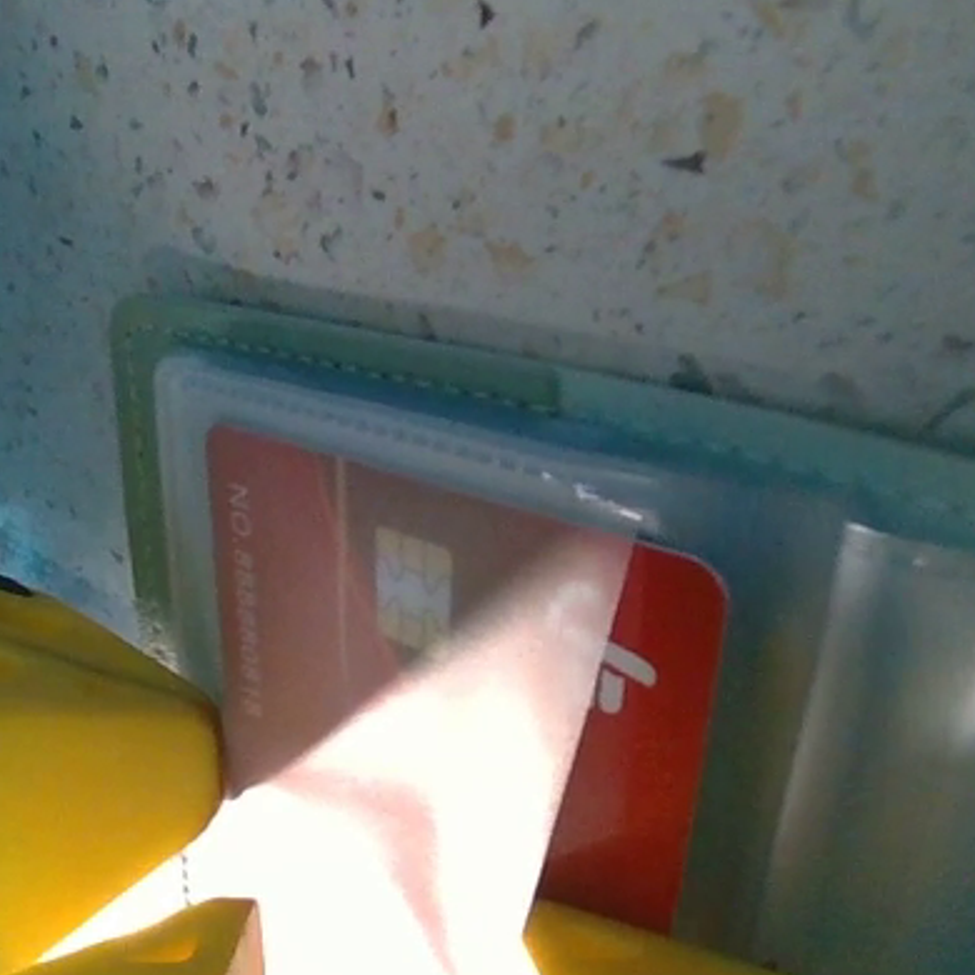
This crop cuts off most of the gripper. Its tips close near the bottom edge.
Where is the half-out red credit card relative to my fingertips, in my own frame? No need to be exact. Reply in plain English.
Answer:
The move is 0cm left, 3cm up and 1cm forward.
